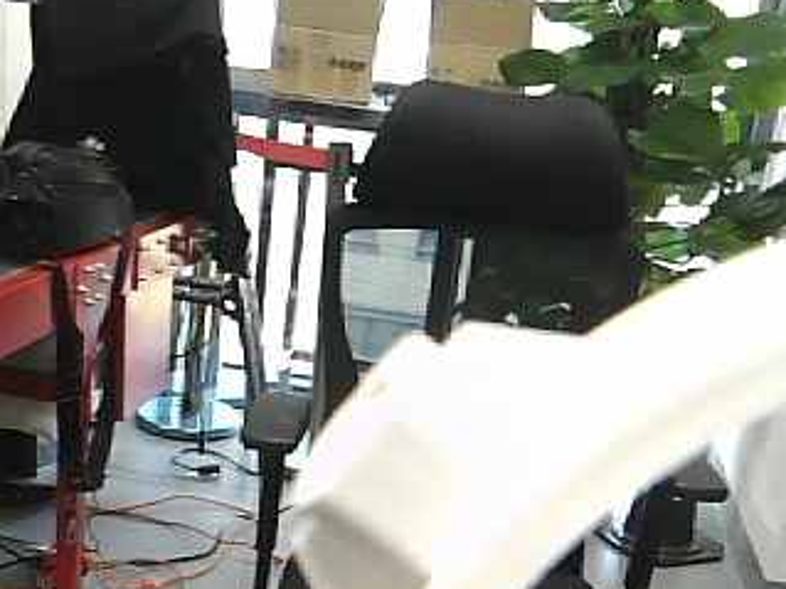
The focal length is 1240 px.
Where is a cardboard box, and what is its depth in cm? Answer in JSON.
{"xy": [328, 8], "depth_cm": 287.4}
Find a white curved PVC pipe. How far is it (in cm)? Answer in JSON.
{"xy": [486, 444], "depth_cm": 8.5}
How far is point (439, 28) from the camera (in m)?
2.881
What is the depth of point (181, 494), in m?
3.006
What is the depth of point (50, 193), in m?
1.819
